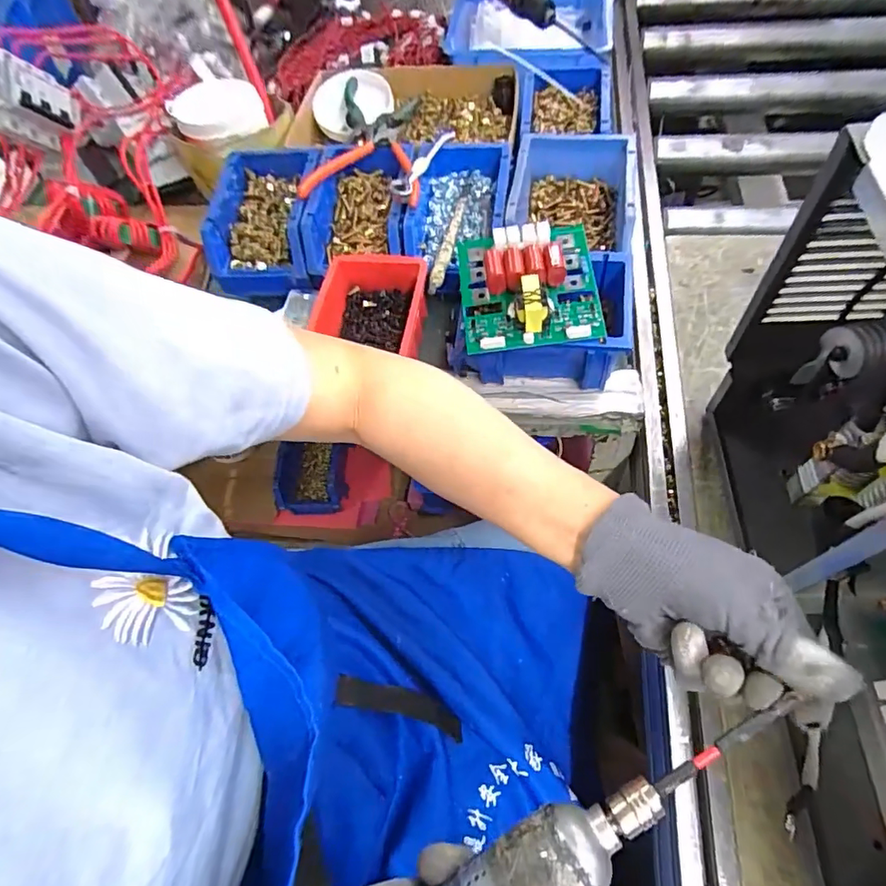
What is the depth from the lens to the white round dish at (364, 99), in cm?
62.8
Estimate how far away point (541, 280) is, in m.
0.405
